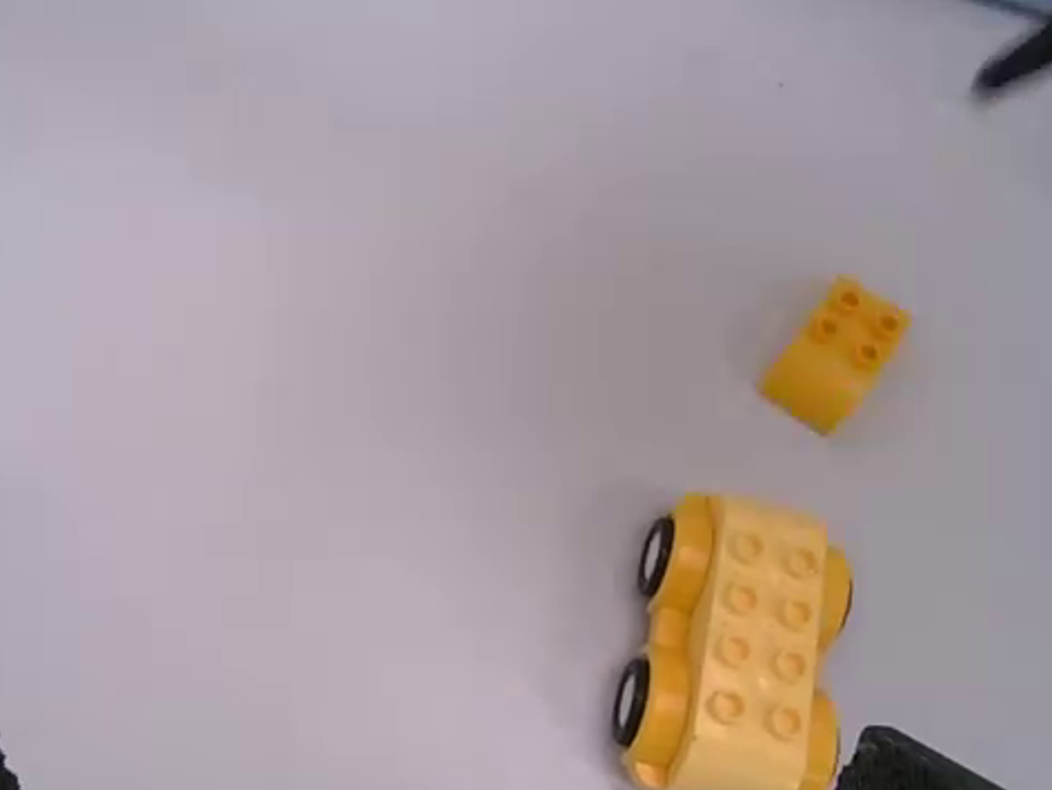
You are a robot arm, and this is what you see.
width check, the small yellow block vs 8 centimetres: is it wider
no
How far does the small yellow block extend at its longest?
5.4 centimetres
